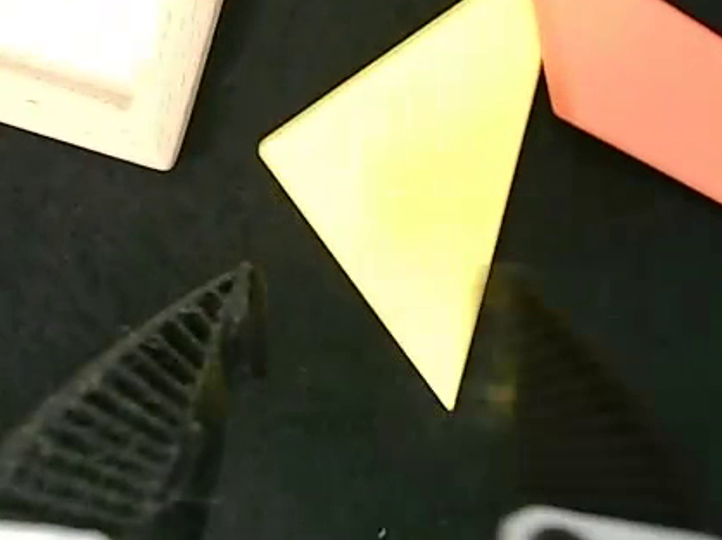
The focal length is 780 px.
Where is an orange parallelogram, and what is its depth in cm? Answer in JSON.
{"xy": [641, 104], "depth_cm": 14.9}
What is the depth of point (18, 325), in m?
0.172
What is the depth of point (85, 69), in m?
0.154
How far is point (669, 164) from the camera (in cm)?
15.3
